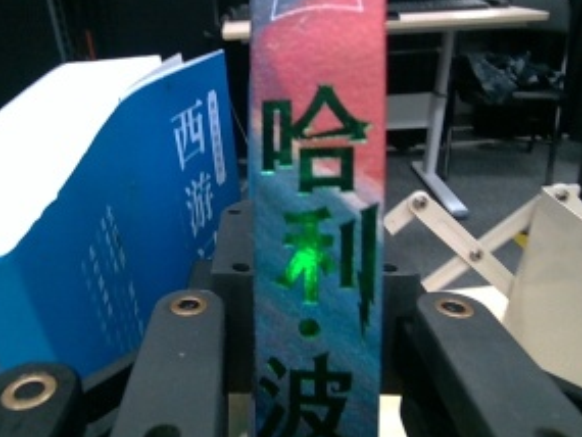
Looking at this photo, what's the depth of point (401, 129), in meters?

Estimated at 2.292 meters.

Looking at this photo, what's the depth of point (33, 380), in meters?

Estimated at 0.058 meters.

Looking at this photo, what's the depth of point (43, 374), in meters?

Estimated at 0.058 meters.

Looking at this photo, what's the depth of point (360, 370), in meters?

Estimated at 0.068 meters.

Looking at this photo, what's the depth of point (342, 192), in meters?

Estimated at 0.064 meters.

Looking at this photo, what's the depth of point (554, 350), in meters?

Estimated at 0.274 meters.

